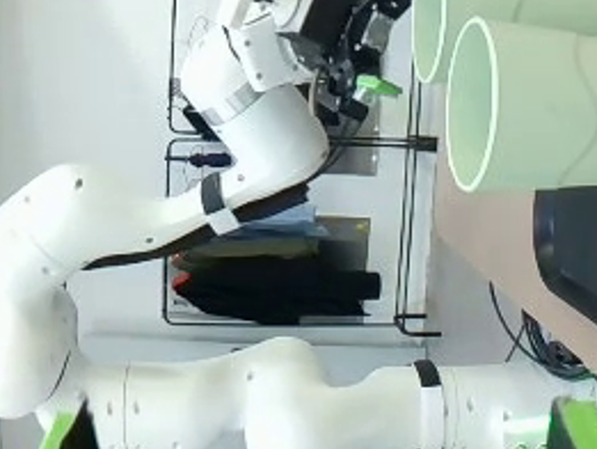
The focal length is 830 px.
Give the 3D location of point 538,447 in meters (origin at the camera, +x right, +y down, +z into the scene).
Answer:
(0.274, 0.258, 0.904)

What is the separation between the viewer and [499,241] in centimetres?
84.2

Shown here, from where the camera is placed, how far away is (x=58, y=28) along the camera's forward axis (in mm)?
4218

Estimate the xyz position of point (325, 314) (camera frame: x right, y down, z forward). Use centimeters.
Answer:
(12.9, 42.6, 389.5)

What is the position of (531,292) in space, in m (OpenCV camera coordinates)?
(0.213, 0.063, 0.740)

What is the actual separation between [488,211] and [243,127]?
283 mm

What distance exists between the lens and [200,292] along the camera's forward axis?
150.19 inches

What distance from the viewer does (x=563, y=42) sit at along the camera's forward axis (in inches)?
14.80

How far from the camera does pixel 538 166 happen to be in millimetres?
377

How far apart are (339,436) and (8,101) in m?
3.821

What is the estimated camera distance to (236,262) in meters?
3.828

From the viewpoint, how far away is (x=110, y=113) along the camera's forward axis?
4247 millimetres

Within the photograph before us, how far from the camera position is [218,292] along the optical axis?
3.822 m

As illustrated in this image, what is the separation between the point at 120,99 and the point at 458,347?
2126 millimetres

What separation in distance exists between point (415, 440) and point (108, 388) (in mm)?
354

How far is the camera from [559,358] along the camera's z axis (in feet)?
3.028
